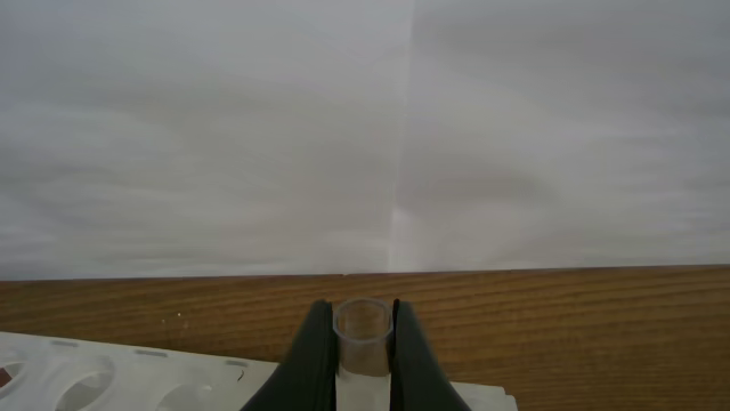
[request] Range to the surface at (364, 136)? Roughly is fine.
[reply] 22 cm
[request] distance camera the surface at (414, 96)
Roughly is fine.
[reply] 21 cm
[request] which one is more distant the surface at (597, 280) or the surface at (172, 122)
[reply] the surface at (597, 280)
[request] what is distance of the surface at (671, 179) to the camera
Roughly is fine.
[reply] 26 cm
[request] Please tell me the depth of the surface at (640, 40) as seen from the camera. Roughly is fine.
[reply] 21 cm
